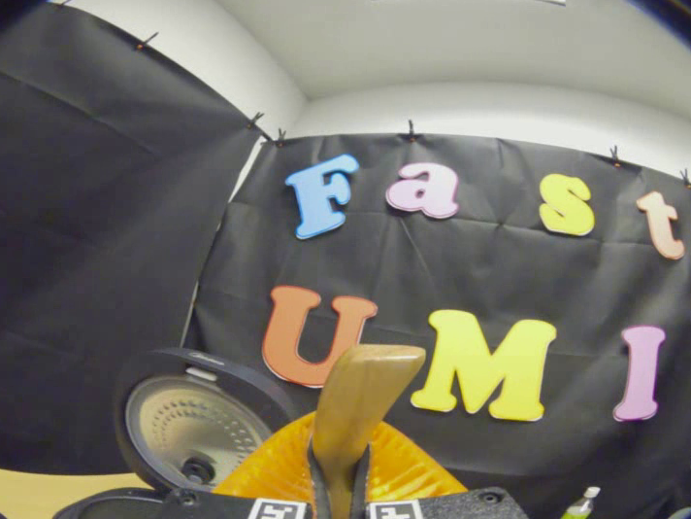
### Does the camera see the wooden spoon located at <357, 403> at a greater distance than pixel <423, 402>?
Nope.

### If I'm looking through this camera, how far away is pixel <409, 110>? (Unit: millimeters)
1862 mm.

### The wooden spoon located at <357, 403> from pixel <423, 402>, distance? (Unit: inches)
28.0 in.

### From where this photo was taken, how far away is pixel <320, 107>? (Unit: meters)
2.248 m.

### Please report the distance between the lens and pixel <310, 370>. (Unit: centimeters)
78.1 cm.

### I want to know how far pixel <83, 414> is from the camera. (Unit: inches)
21.5 in.

